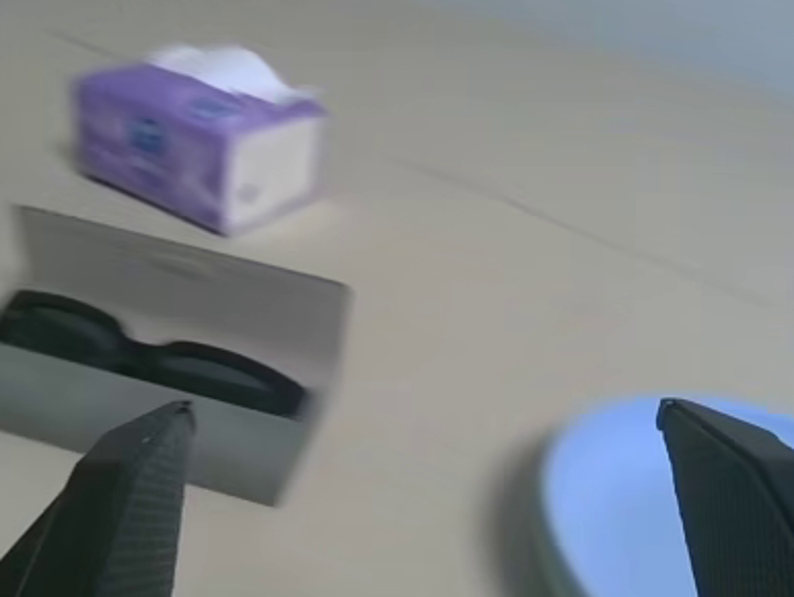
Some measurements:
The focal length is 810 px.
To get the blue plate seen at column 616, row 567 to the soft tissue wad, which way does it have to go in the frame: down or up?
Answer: up
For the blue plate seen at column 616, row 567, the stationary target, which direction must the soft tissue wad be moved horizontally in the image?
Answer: right
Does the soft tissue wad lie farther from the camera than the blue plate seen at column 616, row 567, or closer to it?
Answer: farther
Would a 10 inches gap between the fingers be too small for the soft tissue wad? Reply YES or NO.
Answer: NO
